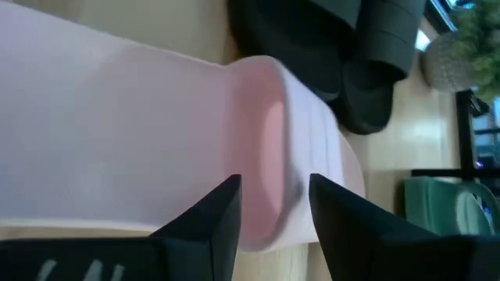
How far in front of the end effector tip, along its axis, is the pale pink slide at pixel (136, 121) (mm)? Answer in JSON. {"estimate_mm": 14}
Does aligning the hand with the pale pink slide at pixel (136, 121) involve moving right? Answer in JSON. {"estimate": false}
